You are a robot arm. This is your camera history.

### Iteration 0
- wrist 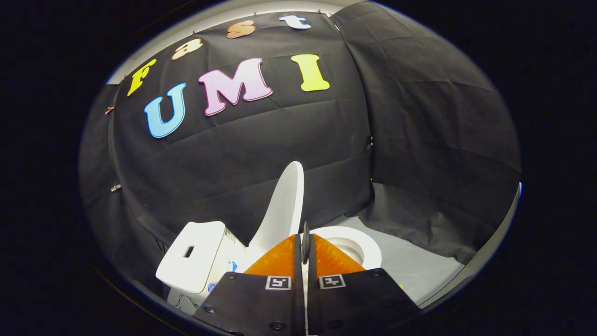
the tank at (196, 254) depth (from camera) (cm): 29.0
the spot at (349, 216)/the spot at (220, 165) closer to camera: spot at (220, 165)

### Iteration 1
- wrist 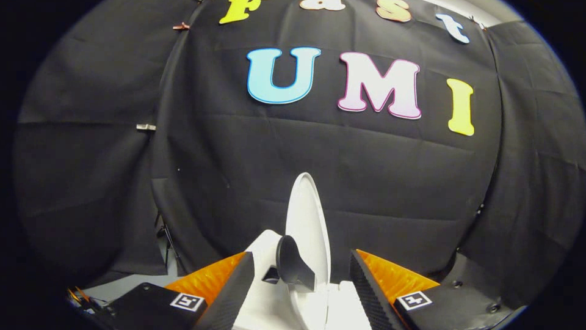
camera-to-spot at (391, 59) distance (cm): 69.1
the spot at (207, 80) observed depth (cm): 81.6
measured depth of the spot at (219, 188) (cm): 88.4
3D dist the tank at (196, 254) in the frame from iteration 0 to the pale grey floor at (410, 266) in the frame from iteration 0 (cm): 97.7
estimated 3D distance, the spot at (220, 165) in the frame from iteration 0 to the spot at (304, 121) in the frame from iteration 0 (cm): 49.3
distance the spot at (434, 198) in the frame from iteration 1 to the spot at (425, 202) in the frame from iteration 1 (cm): 5.5
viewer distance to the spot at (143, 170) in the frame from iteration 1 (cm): 79.7
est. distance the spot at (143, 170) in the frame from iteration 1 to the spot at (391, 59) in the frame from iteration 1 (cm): 130.5
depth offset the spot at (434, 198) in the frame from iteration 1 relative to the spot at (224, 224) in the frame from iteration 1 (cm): -20.2
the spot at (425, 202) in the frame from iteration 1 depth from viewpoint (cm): 72.7
